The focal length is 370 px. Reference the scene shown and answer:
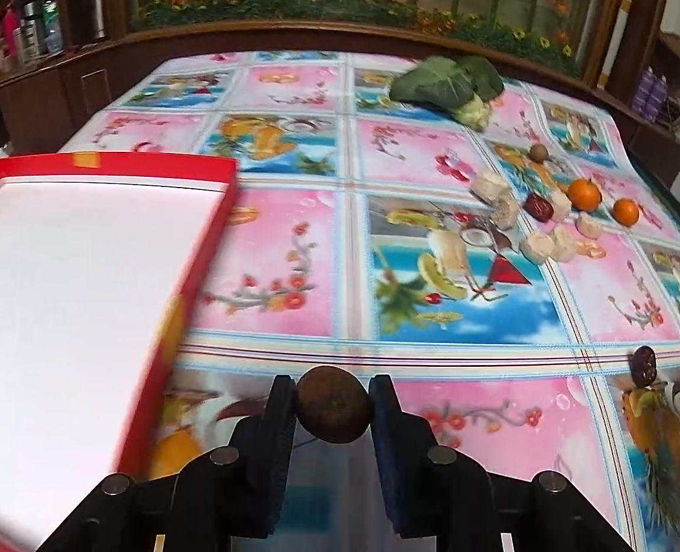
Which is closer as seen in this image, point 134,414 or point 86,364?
point 134,414

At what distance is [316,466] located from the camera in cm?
13.7

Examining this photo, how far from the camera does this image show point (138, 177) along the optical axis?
0.794 feet

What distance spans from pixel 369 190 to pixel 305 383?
192 millimetres

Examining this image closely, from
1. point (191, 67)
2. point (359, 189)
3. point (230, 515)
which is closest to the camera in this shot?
point (230, 515)

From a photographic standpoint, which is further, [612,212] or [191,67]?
[191,67]

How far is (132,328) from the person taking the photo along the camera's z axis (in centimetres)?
16.4

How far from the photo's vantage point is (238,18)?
994 mm

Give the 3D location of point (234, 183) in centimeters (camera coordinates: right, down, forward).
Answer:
(-7.0, -6.3, 23.4)

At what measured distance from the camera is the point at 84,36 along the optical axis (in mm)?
952

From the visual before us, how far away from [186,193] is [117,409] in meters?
0.160

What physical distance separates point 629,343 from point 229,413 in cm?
25.9

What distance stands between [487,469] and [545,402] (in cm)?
5.3

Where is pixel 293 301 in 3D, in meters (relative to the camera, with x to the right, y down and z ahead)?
(-0.025, 0.013, 0.197)

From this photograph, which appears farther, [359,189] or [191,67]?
[191,67]

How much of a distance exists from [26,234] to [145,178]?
0.106 m

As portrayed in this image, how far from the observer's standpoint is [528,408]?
162 mm

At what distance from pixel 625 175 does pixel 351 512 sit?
0.573 meters

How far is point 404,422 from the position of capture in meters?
0.088

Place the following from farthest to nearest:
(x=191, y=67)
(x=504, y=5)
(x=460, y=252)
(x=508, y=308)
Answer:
(x=504, y=5) > (x=191, y=67) > (x=460, y=252) > (x=508, y=308)

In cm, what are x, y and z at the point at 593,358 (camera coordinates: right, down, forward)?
(16.0, 5.0, 18.7)

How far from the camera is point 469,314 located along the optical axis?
0.202 meters

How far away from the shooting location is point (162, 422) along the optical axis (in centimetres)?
14.1
